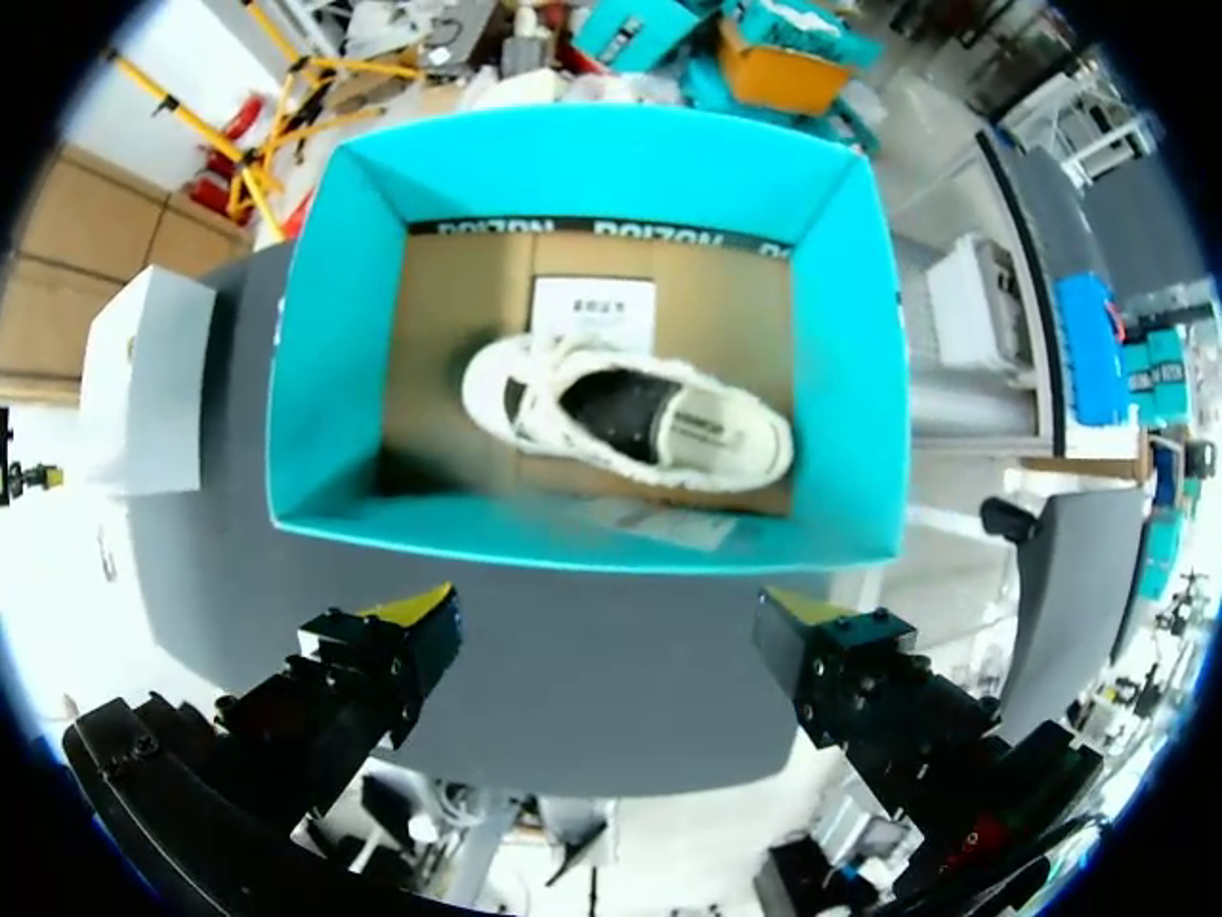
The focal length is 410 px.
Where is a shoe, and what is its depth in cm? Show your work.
Position in the image: (655, 421)
Endpoints: (615, 473), (642, 355)
Apparent size = sqrt((642 - 615)^2 + (473 - 355)^2) = 121 px
Actual size: about 7.5 cm
Depth = focal length * actual size / apparent size = 410 * 7.5 / 121 = 25.4 cm
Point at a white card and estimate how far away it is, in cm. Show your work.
Position in the image: (613, 310)
Endpoints: (530, 309), (654, 317)
Apparent size = sqrt((654 - 530)^2 + (317 - 309)^2) = 124 px
Actual size: about 11.0 cm
Depth = focal length * actual size / apparent size = 410 * 11.0 / 124 = 36.4 cm
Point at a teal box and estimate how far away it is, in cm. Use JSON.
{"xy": [413, 172], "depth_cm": 24.3}
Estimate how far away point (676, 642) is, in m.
0.351
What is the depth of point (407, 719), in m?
0.068
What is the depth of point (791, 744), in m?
0.356
